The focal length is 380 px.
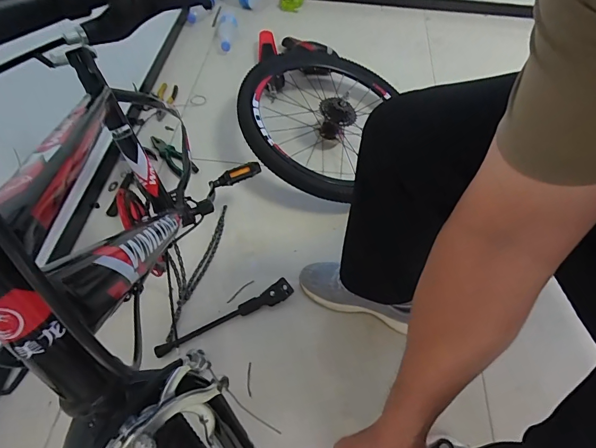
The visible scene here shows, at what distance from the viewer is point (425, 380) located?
0.37 meters

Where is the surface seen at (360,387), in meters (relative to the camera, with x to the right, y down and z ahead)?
(0.125, 0.327, 0.767)

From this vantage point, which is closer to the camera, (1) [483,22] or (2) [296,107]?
(2) [296,107]

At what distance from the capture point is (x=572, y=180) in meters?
0.24

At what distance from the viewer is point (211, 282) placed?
863 millimetres

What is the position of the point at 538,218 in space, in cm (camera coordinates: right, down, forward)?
(17.2, -0.4, 27.4)

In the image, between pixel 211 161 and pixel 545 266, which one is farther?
pixel 211 161

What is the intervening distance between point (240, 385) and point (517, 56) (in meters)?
1.43

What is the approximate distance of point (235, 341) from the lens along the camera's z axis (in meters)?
0.79

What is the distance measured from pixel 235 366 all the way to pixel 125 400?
535mm

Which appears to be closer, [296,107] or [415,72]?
[296,107]

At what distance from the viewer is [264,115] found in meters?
0.98

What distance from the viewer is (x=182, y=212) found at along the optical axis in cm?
67.9

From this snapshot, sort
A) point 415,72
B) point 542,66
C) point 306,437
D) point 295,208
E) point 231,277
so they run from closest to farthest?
1. point 542,66
2. point 306,437
3. point 231,277
4. point 295,208
5. point 415,72

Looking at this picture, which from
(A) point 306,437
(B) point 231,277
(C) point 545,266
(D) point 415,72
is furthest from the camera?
(D) point 415,72

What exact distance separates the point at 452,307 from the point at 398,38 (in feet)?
4.51

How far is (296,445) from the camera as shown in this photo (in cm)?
67.6

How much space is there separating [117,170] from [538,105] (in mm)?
1002

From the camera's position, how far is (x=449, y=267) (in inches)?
13.00

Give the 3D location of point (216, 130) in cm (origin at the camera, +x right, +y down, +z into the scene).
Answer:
(-24.5, -28.2, 115.3)

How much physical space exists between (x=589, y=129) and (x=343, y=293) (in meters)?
0.61

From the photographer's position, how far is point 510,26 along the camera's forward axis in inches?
54.01

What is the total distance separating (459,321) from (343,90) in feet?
3.29
